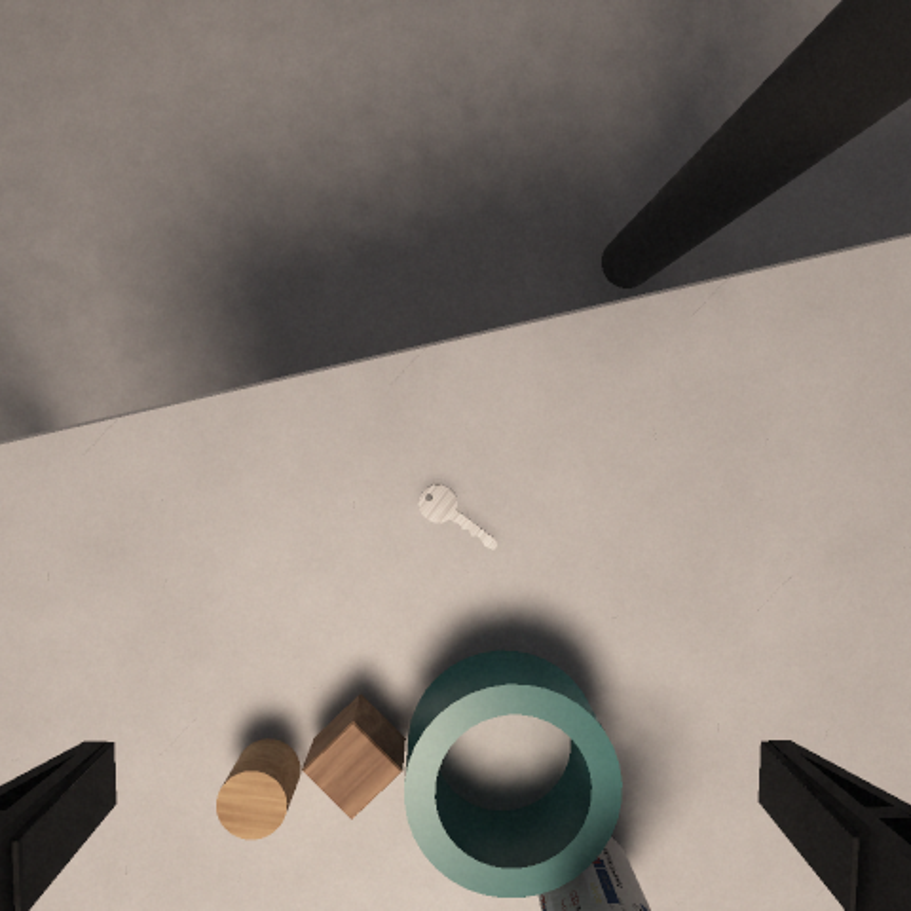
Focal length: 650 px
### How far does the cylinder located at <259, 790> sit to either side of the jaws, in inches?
left 3.6

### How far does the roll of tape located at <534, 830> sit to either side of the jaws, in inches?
right 1.9

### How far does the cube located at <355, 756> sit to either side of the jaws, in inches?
left 1.7

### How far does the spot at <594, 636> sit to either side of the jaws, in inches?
right 3.3

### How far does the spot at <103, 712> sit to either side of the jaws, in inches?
left 7.3

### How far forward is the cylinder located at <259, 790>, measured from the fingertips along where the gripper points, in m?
0.210

